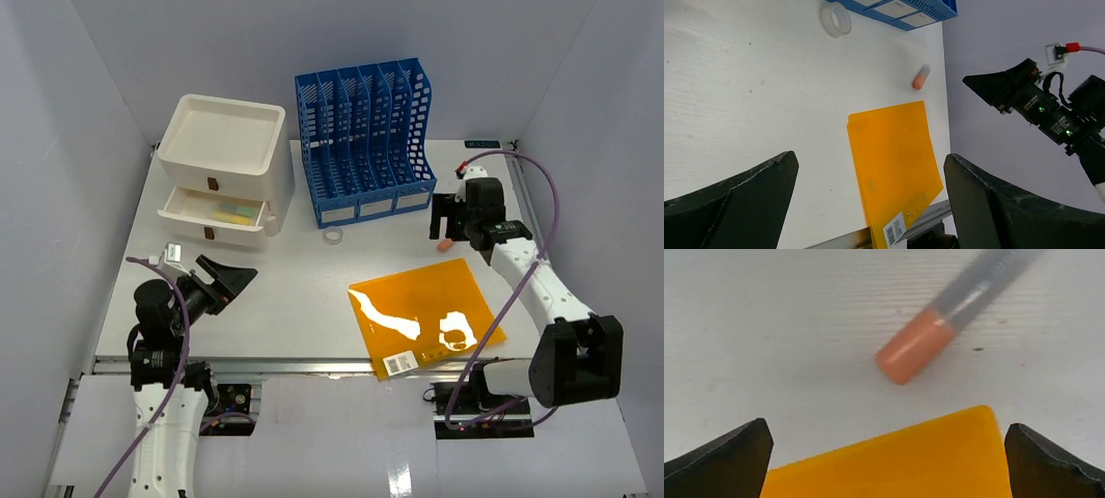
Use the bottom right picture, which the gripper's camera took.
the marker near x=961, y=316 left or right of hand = right
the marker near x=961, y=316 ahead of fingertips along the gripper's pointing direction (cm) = 10.6
